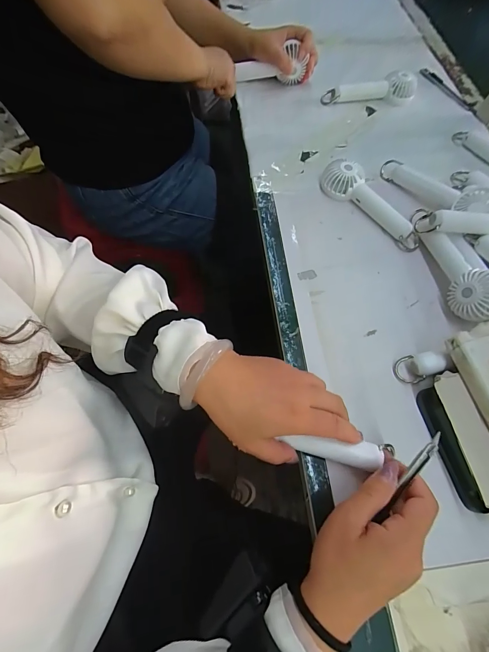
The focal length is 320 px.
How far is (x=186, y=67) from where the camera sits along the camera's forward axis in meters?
0.39

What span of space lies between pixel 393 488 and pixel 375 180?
42.2cm

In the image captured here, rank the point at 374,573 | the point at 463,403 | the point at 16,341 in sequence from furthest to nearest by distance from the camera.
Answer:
the point at 463,403 → the point at 374,573 → the point at 16,341

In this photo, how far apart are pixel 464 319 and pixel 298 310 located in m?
0.20

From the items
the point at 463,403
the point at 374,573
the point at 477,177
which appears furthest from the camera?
the point at 477,177

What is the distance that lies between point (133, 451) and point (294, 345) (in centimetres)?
20.0

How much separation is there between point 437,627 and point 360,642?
66 mm

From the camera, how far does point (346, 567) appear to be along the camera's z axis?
225mm

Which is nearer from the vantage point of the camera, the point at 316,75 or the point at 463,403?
the point at 463,403

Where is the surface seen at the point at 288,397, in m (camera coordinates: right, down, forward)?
(0.036, 0.059, 0.261)

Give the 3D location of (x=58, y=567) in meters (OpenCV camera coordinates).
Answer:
(-0.115, 0.150, 0.196)

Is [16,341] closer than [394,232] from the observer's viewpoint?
Yes

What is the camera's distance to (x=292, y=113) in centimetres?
52.7

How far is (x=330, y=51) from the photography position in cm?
62.1

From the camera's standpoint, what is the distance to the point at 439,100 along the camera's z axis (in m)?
0.55

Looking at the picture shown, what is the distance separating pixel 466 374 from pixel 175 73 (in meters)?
0.48

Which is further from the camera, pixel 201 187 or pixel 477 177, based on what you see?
pixel 201 187

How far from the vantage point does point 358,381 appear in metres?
0.35

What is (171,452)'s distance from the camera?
0.47 metres

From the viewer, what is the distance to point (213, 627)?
25.9 centimetres

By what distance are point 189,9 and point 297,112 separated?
27.2 centimetres

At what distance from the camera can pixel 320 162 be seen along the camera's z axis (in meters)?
0.48

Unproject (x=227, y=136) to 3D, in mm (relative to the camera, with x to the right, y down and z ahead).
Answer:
(-69, -776, 1291)
